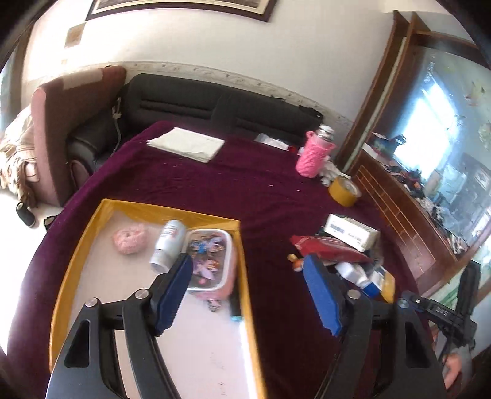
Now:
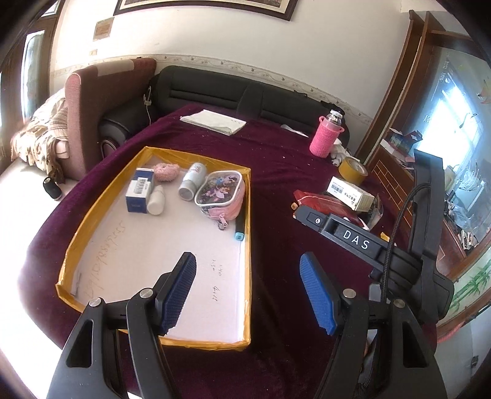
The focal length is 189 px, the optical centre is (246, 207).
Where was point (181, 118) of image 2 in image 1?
[149, 143]
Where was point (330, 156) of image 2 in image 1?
[318, 175]
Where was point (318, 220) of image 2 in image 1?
hidden
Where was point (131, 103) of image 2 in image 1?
[100, 117]
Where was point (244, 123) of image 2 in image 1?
[222, 142]
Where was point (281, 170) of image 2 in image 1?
[271, 206]
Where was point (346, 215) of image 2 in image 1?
[351, 258]
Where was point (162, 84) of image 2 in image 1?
[132, 94]
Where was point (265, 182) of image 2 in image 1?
[255, 228]
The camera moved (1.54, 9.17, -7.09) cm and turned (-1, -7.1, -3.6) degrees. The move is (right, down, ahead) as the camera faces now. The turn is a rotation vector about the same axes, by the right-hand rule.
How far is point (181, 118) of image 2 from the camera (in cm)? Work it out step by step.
Match in image 1: (149, 143)
Lens distortion: too large to triangulate
Estimated depth ≈ 54.8 cm
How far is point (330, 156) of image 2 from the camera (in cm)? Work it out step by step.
Match in image 1: (318, 175)
Lens distortion: too large to triangulate
Estimated depth ≈ 67.0 cm
